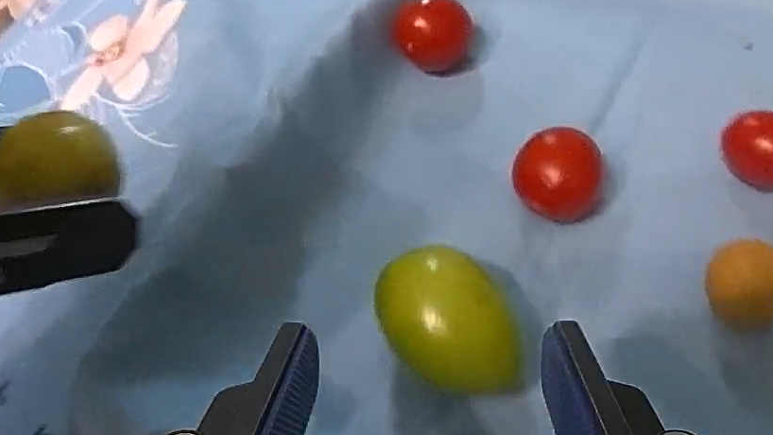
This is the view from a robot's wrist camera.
the red tomato at 556,174 physical width (centimeters): 2.7
distance camera to the red tomato at 556,174 (centimeters): 17.0
